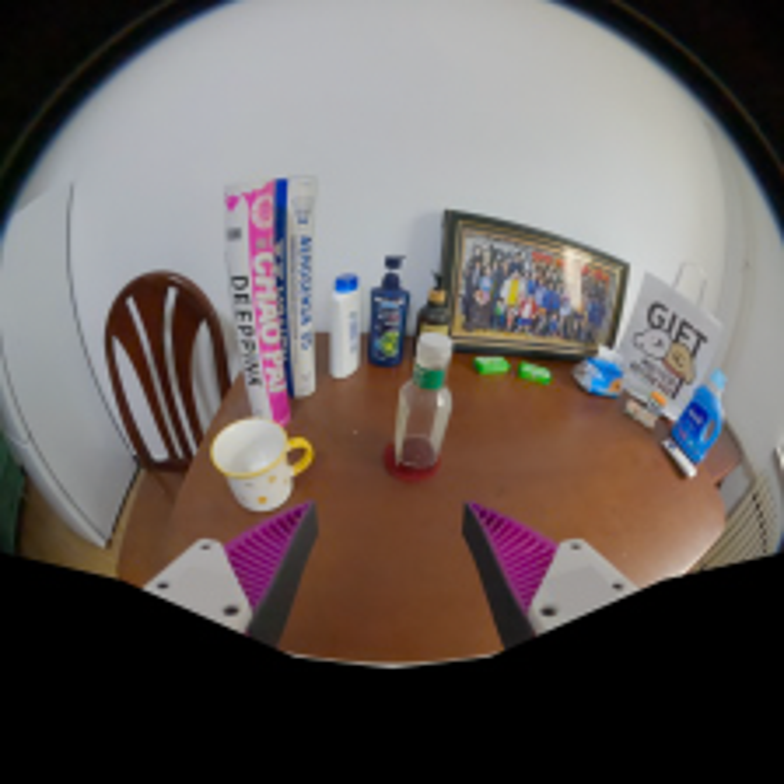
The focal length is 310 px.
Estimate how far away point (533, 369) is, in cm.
68.5
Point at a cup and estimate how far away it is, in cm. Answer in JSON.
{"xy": [250, 453], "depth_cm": 38.8}
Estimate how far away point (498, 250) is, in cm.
64.9
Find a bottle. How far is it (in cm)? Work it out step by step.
Pixel: (425, 400)
Endpoints: (400, 400), (449, 400)
Size in the image = 449 - 400 = 49 px
Real size ≈ 5.9 cm
Depth = focal length · real size / size in the image = 310 · 5.9 / 49 = 37.3 cm
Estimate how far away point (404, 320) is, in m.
0.613
